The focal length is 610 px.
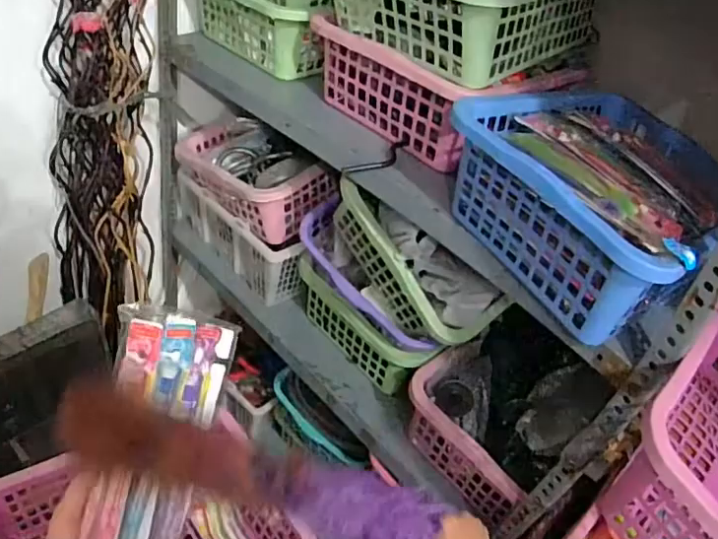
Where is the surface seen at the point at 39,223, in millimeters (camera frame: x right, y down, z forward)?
(-631, -100, 1080)

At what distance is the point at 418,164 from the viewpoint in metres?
0.805

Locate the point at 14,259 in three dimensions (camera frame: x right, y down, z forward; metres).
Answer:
(-0.695, -0.026, 1.086)

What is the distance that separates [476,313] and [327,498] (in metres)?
0.496

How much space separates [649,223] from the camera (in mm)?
562

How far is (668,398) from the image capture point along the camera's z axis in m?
0.502

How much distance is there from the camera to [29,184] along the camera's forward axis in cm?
100.8

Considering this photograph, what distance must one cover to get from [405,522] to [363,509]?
56mm

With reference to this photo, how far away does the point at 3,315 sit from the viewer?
1140mm

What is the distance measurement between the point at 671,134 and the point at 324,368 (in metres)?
0.724

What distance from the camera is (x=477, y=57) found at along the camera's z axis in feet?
2.258

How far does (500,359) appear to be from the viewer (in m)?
1.007

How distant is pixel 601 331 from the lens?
2.001ft

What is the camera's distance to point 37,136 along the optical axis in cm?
96.4

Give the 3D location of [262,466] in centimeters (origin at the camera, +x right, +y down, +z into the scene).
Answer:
(-6.9, 15.1, 44.3)
